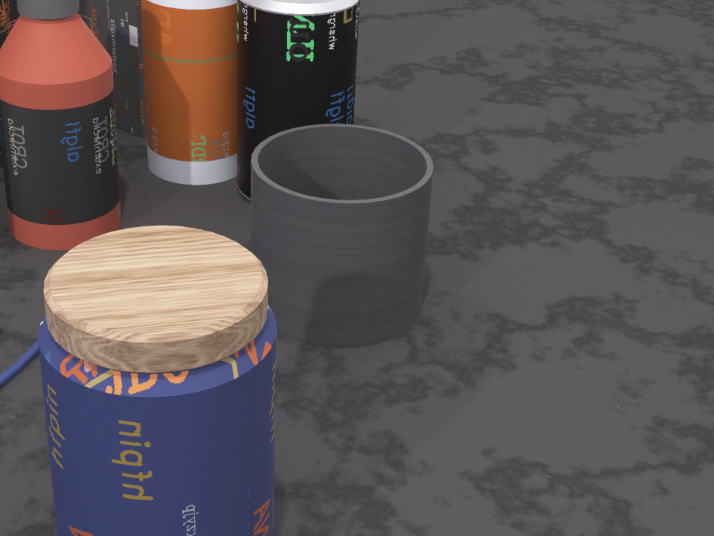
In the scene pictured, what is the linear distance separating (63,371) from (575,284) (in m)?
0.332

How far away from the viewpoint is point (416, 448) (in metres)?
0.527

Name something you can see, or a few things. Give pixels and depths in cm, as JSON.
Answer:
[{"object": "jar", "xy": [160, 385], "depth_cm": 38.5}]

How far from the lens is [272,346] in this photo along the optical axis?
1.352 feet

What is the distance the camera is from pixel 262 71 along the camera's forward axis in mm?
662

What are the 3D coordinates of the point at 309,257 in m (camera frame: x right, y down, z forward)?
(-0.021, -0.005, 0.566)

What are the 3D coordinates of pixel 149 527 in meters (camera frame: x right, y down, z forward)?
(-0.068, 0.085, 0.411)

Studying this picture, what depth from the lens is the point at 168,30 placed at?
0.683 metres

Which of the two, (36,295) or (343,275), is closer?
(343,275)

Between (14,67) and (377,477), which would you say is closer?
(377,477)

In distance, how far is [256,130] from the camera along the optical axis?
0.682 meters

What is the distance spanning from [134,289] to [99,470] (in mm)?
60

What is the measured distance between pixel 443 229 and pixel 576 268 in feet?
0.257

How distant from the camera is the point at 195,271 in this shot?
411mm

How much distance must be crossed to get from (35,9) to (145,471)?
0.295 m

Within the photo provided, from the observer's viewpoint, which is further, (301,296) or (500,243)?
(500,243)

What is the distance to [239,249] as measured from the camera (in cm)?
42.5

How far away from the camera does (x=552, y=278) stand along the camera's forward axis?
25.81 inches
